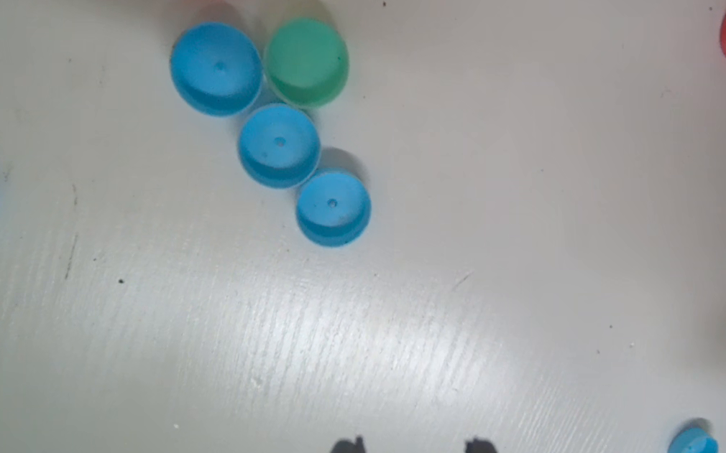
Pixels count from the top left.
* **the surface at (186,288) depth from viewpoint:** 17.8 centimeters
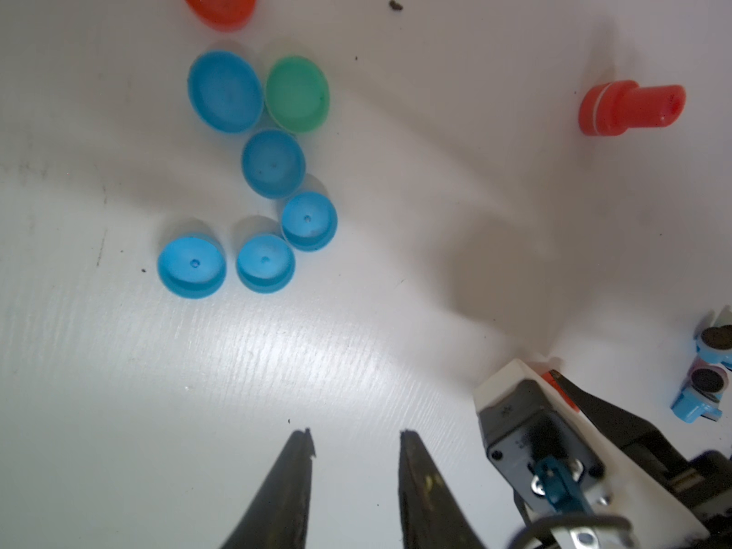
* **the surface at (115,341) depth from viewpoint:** 13.0 centimeters
